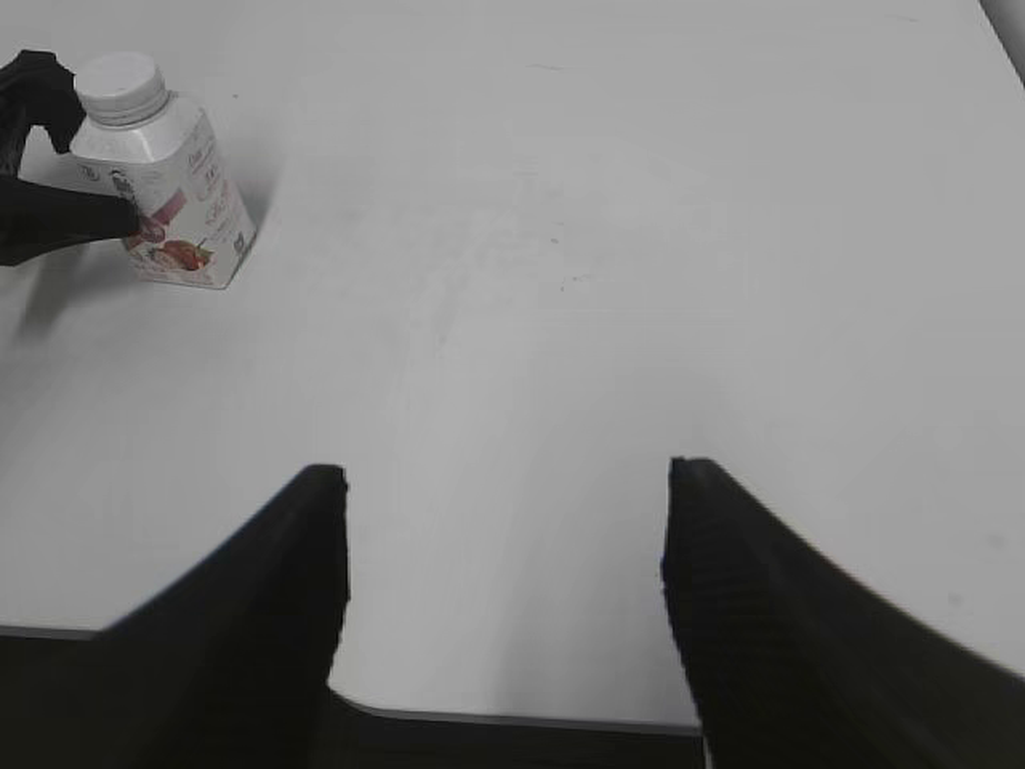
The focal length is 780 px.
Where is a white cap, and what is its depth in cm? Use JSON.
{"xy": [119, 87], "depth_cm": 37.6}
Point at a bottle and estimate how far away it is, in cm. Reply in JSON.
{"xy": [144, 144], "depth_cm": 38.8}
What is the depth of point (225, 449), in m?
0.398
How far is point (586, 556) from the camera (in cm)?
35.8
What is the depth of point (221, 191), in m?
0.437
